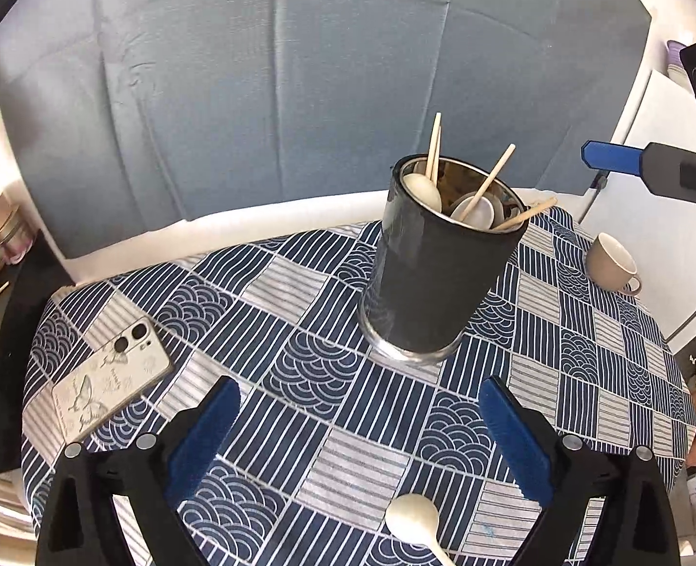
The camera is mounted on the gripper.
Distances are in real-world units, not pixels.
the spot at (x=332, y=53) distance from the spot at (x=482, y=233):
26.6 cm.
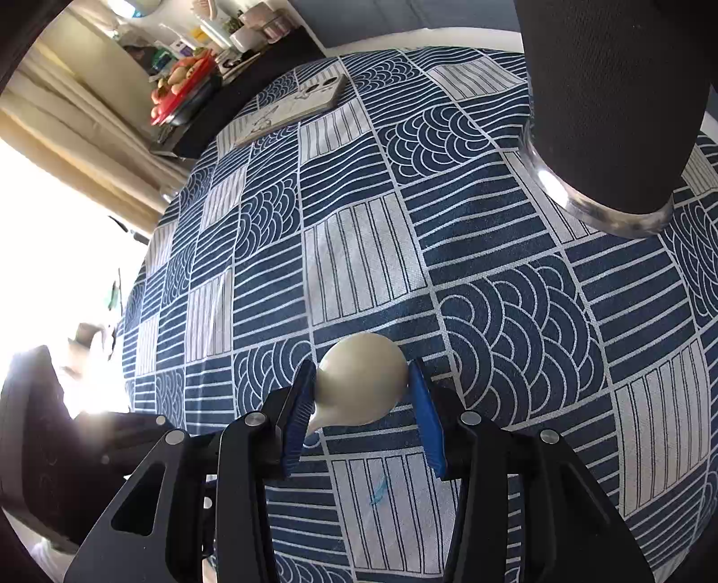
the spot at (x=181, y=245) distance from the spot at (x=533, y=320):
36.0 cm.
